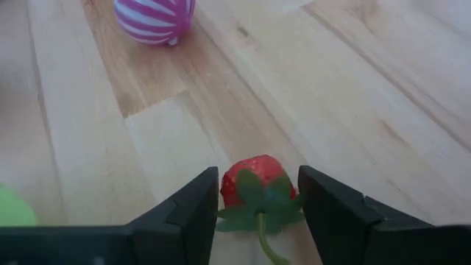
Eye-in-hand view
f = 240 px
Imagine wiping the image blank with a sideways stroke beginning at the right border. Does the purple-and-white striped ball-shaped toy vanish ahead of the centre point?
1) no
2) yes
1)
If the purple-and-white striped ball-shaped toy swapped spots with whatever lies at the centre of the frame, would the purple-and-white striped ball-shaped toy head left or right?
1) left
2) right
2)
Would it be a mistake to say the toy strawberry located at (262, 202) is farther from the camera than the purple-and-white striped ball-shaped toy?
1) no
2) yes
2)
Subtracting the camera distance of the toy strawberry located at (262, 202) from that of the purple-and-white striped ball-shaped toy, is the result positive or negative?
1) negative
2) positive
2)
